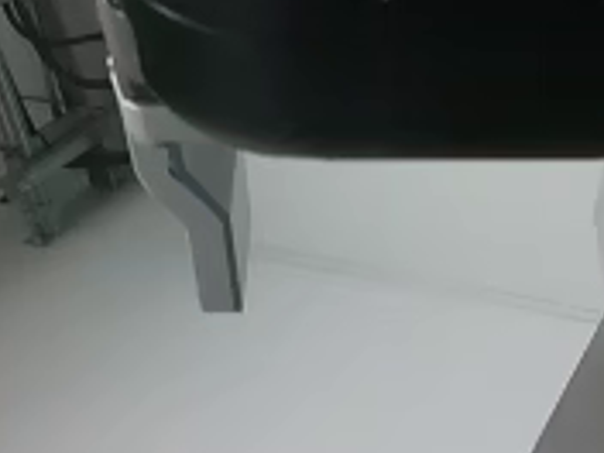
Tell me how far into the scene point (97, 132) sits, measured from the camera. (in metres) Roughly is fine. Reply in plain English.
Point (97, 132) lies at roughly 2.23m from the camera.
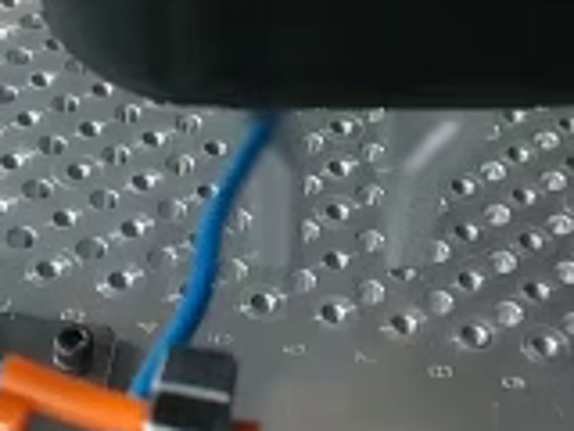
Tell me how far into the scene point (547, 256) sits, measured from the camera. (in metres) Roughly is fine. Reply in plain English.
Point (547, 256) lies at roughly 0.34m from the camera.
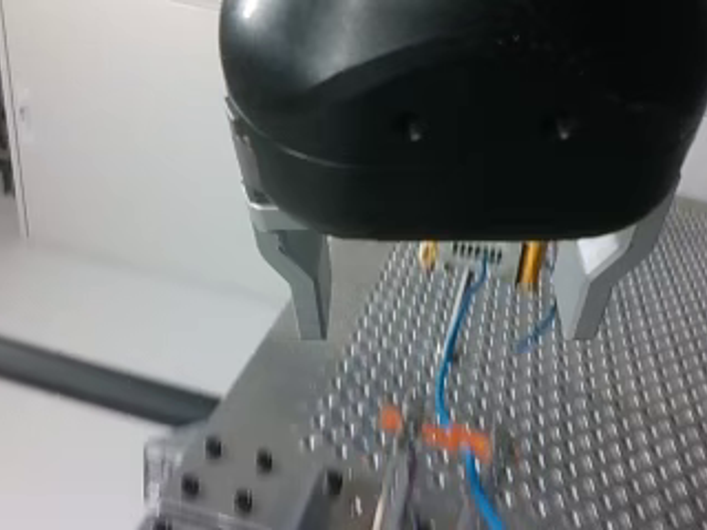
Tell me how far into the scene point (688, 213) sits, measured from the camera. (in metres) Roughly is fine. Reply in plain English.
Point (688, 213) lies at roughly 0.84m from the camera.
